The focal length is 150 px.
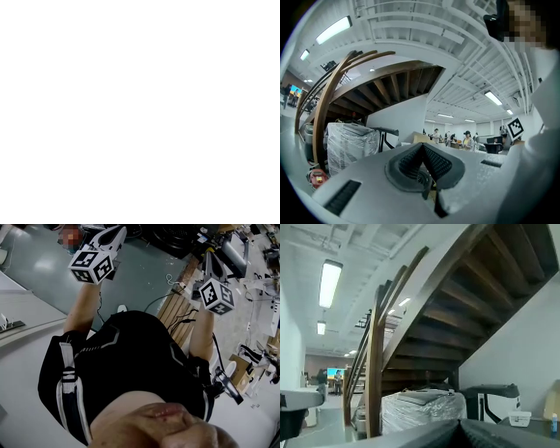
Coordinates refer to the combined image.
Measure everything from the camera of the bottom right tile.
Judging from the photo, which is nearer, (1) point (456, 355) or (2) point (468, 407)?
(2) point (468, 407)

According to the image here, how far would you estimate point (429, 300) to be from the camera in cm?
118.4

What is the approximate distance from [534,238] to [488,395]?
1.709m

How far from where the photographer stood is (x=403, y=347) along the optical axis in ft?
5.289

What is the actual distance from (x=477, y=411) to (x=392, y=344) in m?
1.167

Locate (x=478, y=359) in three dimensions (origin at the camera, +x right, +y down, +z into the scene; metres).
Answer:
(0.874, 0.357, 2.044)

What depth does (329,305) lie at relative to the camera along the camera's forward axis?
7.139 feet

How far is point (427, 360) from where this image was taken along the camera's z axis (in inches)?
81.03

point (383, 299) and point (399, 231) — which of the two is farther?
point (383, 299)

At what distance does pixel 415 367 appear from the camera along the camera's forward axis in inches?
75.92

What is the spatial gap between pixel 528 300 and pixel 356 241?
202.8 cm

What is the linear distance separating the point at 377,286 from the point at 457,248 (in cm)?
126.9

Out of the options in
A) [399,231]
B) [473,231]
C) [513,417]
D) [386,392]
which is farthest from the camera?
[386,392]

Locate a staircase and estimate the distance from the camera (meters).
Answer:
(461, 278), 1.222 meters

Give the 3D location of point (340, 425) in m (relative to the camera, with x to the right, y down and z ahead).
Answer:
(-1.871, 1.896, 2.852)

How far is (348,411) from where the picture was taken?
9.809ft

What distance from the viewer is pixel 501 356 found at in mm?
1752

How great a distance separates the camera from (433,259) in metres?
1.254
